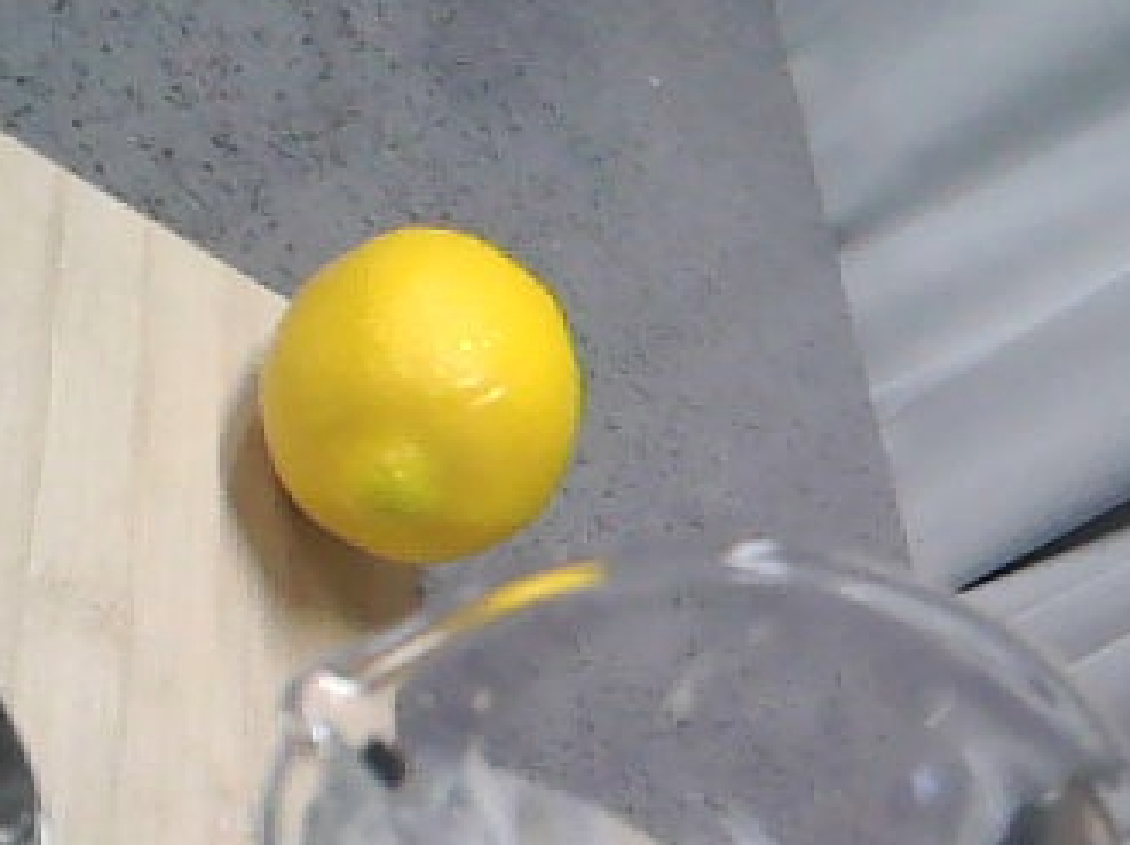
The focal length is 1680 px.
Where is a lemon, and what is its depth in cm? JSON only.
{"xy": [424, 376], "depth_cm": 32.2}
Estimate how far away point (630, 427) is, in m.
0.543
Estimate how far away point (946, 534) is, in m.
0.696
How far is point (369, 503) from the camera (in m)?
0.325
